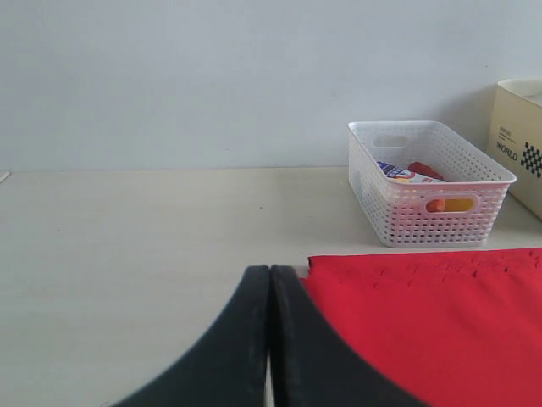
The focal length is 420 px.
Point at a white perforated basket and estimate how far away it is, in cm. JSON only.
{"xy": [394, 203], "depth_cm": 45.6}
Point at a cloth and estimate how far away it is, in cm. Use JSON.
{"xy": [446, 322], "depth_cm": 37.4}
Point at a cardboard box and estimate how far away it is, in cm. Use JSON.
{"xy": [514, 143], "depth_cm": 58.1}
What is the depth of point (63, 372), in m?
0.331
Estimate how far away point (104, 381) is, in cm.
32.4
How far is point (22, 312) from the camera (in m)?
0.390
